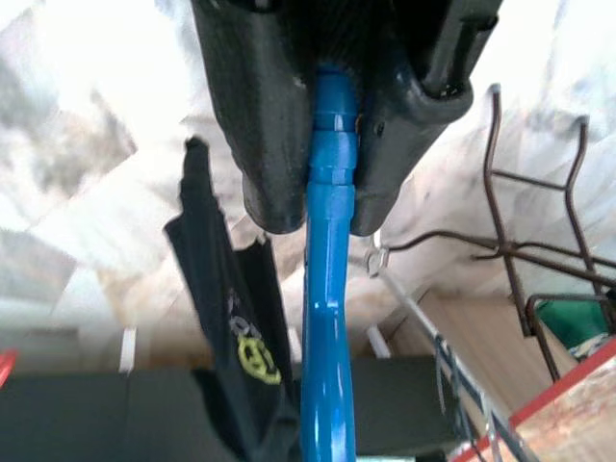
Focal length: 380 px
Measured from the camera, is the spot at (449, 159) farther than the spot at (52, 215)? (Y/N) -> Y.
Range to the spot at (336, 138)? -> I'd say 6.8 cm.
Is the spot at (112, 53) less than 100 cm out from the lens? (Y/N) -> Y.
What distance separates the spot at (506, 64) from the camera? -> 100.6 cm or so.
